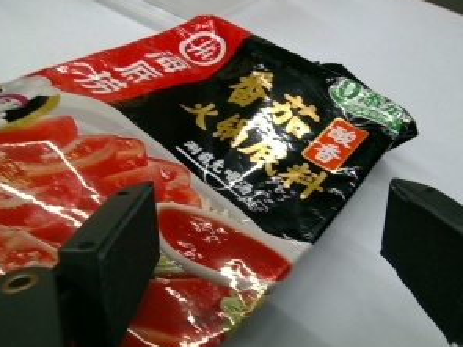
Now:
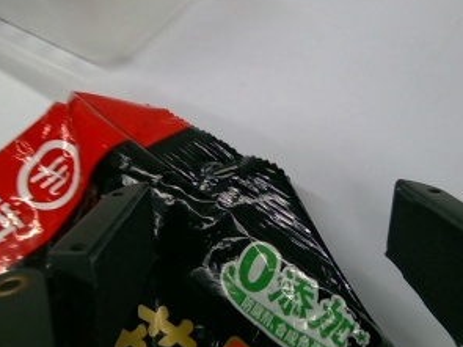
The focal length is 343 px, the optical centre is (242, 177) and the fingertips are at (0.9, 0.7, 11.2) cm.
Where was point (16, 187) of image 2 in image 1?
[179, 51]
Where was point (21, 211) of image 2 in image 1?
[187, 61]
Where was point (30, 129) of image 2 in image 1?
[184, 25]
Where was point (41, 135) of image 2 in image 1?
[195, 27]
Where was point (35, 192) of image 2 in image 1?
[191, 56]
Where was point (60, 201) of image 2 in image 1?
[211, 62]
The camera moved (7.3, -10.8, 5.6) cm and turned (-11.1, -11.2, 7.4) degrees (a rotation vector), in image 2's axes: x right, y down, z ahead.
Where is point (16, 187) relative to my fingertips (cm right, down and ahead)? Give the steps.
Same point in image 1: (179, 51)
Lens distortion: small
Corrected for the turn = (179, 51) rotated by (11.1, 11.2, -7.4) degrees = (223, -21)
Parallax in y = -21 - 187 = -208 px
Pixels from centre = -21 - 177 = -198 px
Depth = (focal length * move down - pixels from centre * move ahead) / parallax = (343 * (-10.8) - (-198) * 5.6) / (-208) = (-3704.4 - (-1108.8)) / (-208) = -2595.6 / (-208) = 12.5 cm
Right of the camera = (x - centre x) * depth / focal length = (16 - 242) * 12.5 / 343 = -8.2 cm
Down from the camera = (y - centre y) * depth / focal length = (187 - 177) * 12.5 / 343 = 0.4 cm
From the fingertips = (right, down, depth) - fingertips = (-8.2, 0.4, 12.5) - (0.9, 0.7, 11.2) = (-9.1, -0.3, 1.3) cm
Between the fingers? no
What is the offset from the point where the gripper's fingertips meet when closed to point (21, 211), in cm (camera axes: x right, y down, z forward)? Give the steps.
Same point in image 1: (187, 61)
Lens distortion: small
Corrected for the turn = (187, 61) rotated by (11.1, 11.2, -7.4) degrees = (233, -12)
Parallax in y = -12 - 211 = -223 px
Pixels from centre = -12 - 177 = -189 px
Depth = (focal length * move down - pixels from centre * move ahead) / parallax = (343 * (-10.8) - (-189) * 5.6) / (-223) = (-3704.4 - (-1058.4)) / (-223) = -2646 / (-223) = 11.9 cm
Right of the camera = (x - centre x) * depth / focal length = (21 - 242) * 11.9 / 343 = -7.7 cm
Down from the camera = (y - centre y) * depth / focal length = (211 - 177) * 11.9 / 343 = 1.2 cm
From the fingertips = (right, down, depth) - fingertips = (-7.7, 1.2, 11.9) - (0.9, 0.7, 11.2) = (-8.6, 0.5, 0.7) cm
Between the fingers? no
